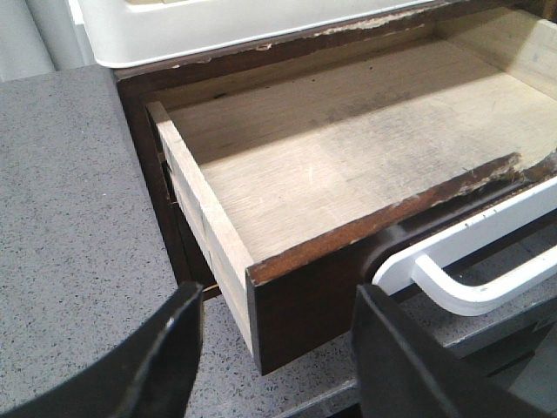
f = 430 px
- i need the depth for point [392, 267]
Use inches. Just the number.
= 7.3
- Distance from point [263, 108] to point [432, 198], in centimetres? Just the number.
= 20.0
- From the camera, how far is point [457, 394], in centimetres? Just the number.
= 6.7
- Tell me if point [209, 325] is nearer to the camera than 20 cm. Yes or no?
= No.
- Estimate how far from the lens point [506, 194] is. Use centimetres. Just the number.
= 20.5
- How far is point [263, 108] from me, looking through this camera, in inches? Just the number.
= 13.8
